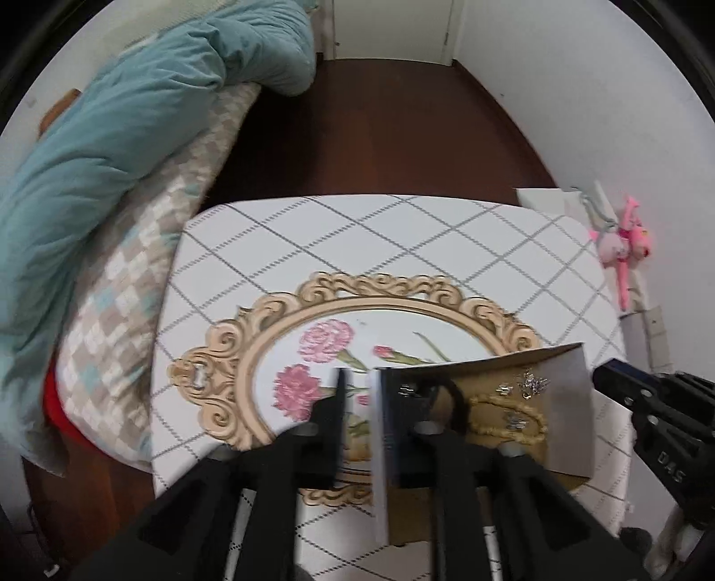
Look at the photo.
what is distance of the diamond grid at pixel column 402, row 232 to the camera 0.280 metres.
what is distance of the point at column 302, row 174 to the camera 0.906 metres.
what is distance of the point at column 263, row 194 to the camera 0.869 metres.
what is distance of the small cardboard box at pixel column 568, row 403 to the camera 0.178 metres.
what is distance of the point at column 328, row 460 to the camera 0.074 metres.
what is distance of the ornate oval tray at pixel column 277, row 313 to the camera 0.247 metres.
